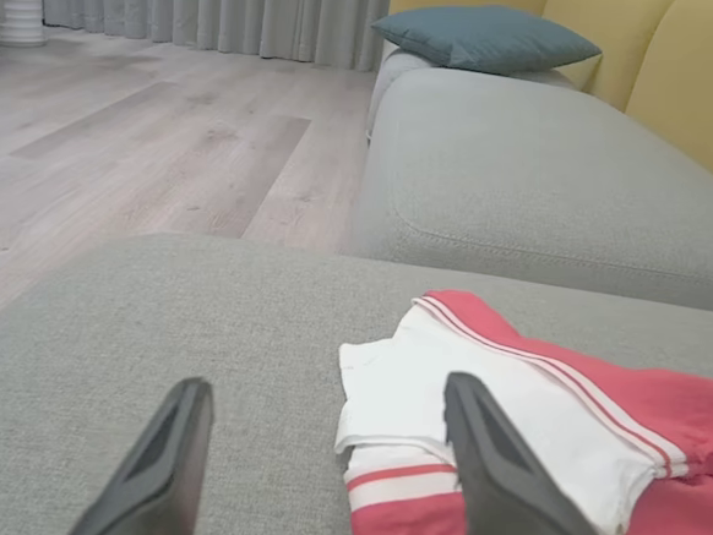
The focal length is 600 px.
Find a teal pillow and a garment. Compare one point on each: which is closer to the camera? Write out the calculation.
Teal pillow: pixel (485, 37), depth: about 155.5 cm
Garment: pixel (642, 463), depth: about 24.3 cm
Depths: 24.3 < 155.5
Answer: garment
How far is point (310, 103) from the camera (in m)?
2.616
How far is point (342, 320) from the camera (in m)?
0.375
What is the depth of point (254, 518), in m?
0.240
